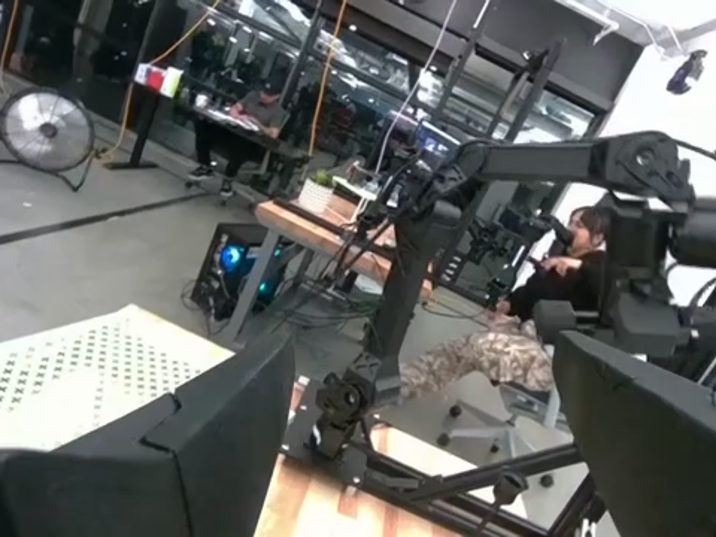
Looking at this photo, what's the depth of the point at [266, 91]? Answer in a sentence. The point at [266, 91] appears at a camera distance of 175.3 inches.
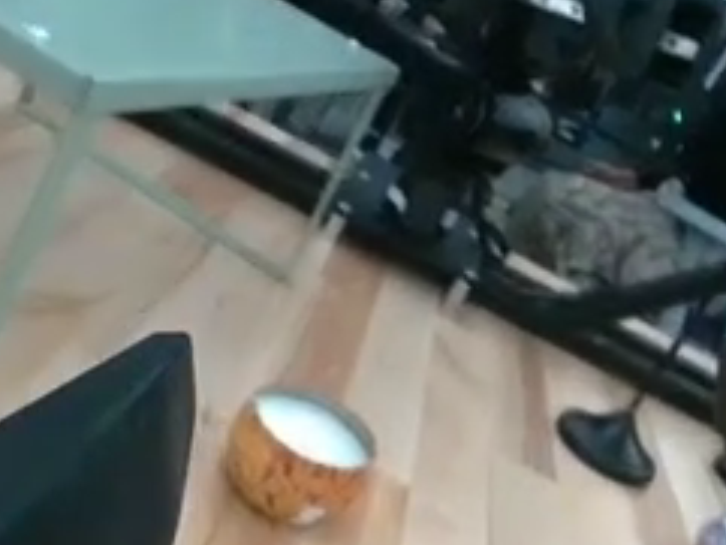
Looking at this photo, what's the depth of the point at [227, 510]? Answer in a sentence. The point at [227, 510] appears at a camera distance of 16.2 inches.
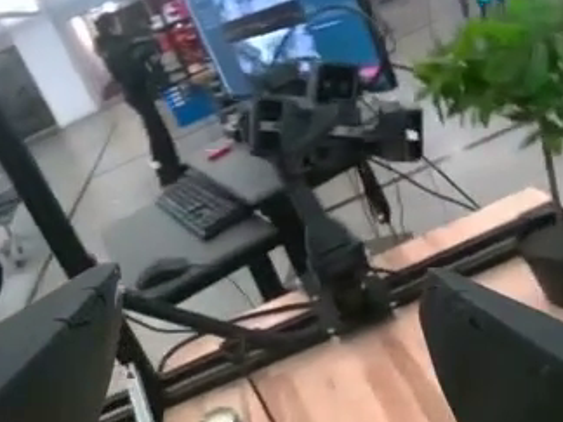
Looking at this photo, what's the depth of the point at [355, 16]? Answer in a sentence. The point at [355, 16] appears at a camera distance of 41.5 inches.
